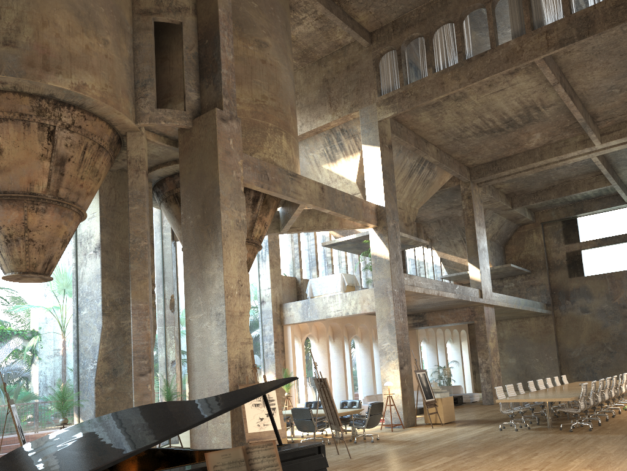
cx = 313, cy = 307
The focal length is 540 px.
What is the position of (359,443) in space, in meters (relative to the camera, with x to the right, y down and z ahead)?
(1.04, 3.05, 12.15)

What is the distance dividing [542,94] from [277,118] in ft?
28.0

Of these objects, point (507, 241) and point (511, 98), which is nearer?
point (511, 98)

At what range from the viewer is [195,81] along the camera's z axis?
10214 millimetres

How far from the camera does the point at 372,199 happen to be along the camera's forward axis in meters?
15.6

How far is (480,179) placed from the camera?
21.4 meters

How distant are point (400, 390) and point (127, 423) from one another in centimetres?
1266

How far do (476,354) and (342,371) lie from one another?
42.8 feet

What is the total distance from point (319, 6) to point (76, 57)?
307 inches

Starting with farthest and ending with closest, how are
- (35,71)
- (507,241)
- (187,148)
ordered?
(507,241) → (187,148) → (35,71)

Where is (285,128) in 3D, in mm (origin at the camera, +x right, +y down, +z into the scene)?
(-663, -4272, 12798)

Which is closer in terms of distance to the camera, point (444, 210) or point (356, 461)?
point (356, 461)

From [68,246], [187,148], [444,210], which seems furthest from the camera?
[68,246]

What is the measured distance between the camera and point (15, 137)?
8.66m

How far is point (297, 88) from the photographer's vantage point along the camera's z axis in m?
17.7

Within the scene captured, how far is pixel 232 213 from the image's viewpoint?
9649mm

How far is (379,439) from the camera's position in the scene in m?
12.7

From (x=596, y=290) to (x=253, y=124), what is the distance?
2182 cm

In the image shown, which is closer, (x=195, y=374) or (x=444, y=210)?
(x=195, y=374)

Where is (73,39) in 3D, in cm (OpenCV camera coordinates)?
(-387, -433, 867)

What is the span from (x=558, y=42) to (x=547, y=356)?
61.6 feet

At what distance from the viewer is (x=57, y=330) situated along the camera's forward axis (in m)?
43.5

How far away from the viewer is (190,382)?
970 cm
